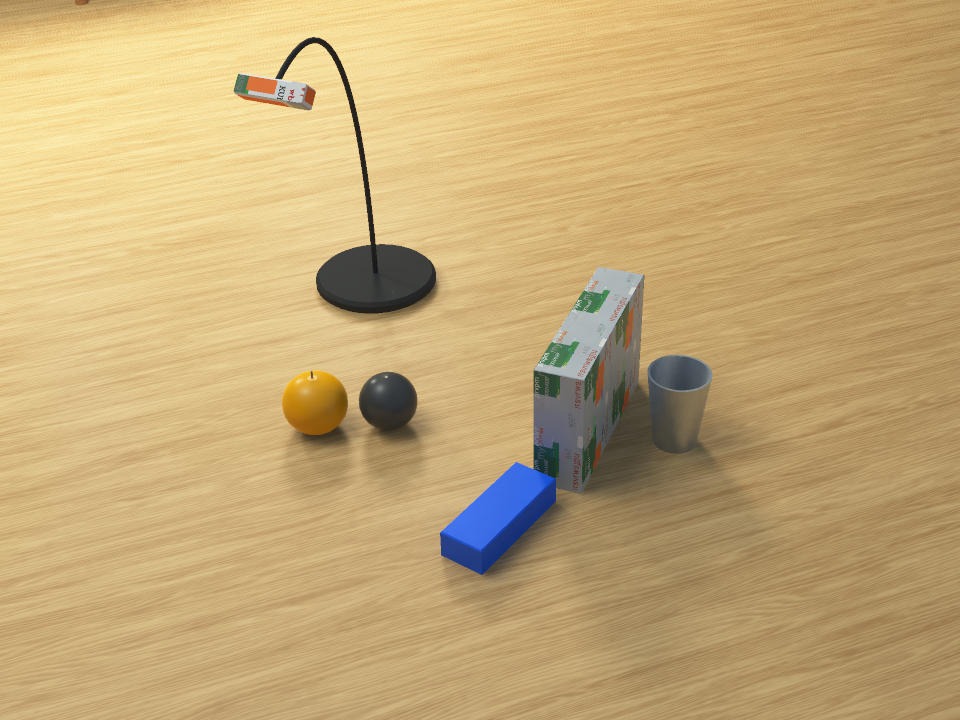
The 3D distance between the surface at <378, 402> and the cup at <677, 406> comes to 34 cm.
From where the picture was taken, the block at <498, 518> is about 139 cm away.
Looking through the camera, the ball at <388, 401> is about 153 cm away.
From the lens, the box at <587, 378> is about 139 cm away.
